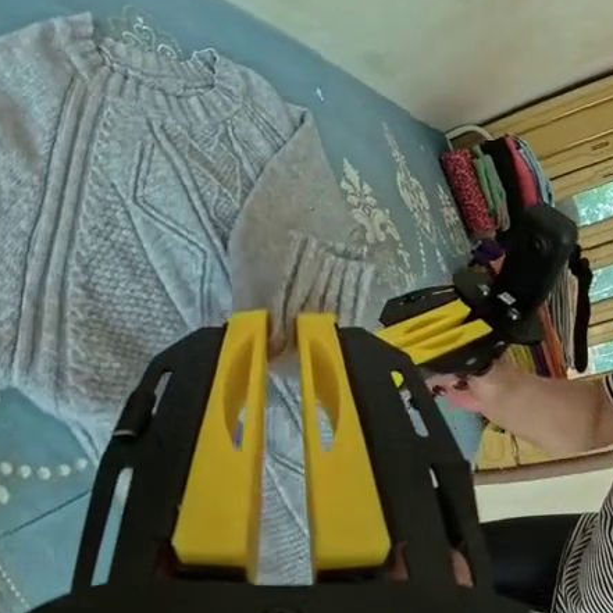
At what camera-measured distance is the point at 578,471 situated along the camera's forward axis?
1.732m

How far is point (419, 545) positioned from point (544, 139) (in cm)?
196.8

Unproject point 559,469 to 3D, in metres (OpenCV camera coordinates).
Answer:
(1.380, 0.852, 1.739)

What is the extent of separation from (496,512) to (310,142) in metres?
2.234

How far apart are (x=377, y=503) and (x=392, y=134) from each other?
106.4cm

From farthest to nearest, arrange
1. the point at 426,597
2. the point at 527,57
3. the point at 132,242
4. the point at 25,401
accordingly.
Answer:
the point at 527,57 → the point at 132,242 → the point at 25,401 → the point at 426,597

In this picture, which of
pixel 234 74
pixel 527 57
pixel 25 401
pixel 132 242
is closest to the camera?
pixel 25 401

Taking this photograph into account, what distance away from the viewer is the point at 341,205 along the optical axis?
517 millimetres

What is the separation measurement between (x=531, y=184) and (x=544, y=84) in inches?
20.87

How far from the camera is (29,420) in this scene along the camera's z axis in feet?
0.574

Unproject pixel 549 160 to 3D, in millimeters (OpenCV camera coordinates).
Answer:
(1103, -666, 1507)

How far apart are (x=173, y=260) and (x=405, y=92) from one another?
44.20 inches

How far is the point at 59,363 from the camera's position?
0.183 m

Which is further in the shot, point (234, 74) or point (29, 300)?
point (234, 74)

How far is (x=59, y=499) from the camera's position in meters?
0.172

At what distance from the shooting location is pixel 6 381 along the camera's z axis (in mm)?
159

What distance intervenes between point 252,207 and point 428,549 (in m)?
0.344

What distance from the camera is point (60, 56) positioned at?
222mm

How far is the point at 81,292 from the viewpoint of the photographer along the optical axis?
214 millimetres

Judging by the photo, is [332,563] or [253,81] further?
[253,81]

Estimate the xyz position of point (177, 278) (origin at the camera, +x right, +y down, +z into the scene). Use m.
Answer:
(-0.096, -0.021, 0.278)

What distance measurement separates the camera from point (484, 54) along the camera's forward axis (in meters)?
0.972
